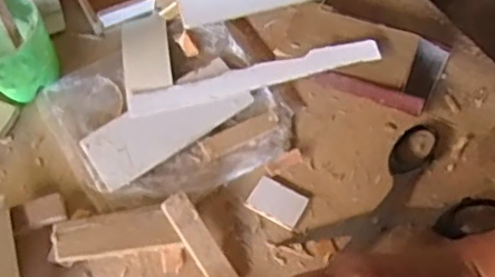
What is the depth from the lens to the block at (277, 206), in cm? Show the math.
Edges: (252, 189), (301, 216)
True size parallel to the image plane ≈ 4.0 cm
Apparent size = √((301 − 252)² + (216 − 189)²) = 56 px
Focal length ≈ 640 px
Distance from the camera = focal length × true size ÷ apparent size = 640 × 4.0 ÷ 56 = 45.7 cm
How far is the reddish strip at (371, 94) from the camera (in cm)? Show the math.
Edges: (316, 75), (423, 109)
True size parallel to the image plane ≈ 8.7 cm
Apparent size = √((423 − 316)² + (109 − 75)²) = 112 px
Distance from the camera = focal length × true size ÷ apparent size = 640 × 8.7 ÷ 112 = 49.7 cm
